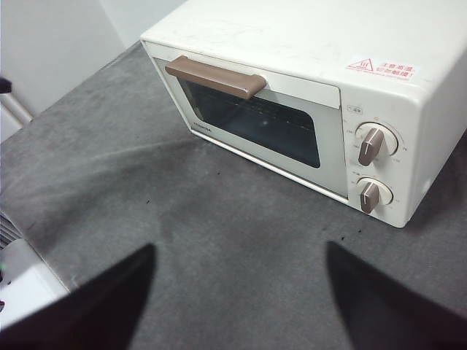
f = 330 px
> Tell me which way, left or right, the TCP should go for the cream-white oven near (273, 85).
right
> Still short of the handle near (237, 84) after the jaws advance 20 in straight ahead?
no
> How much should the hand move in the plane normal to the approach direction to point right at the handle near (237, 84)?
left: 2 mm, then up: 38 mm
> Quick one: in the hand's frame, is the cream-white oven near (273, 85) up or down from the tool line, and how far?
up: 36 mm
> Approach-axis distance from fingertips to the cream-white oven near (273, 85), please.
around 227 mm
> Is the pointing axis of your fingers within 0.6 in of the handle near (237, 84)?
no
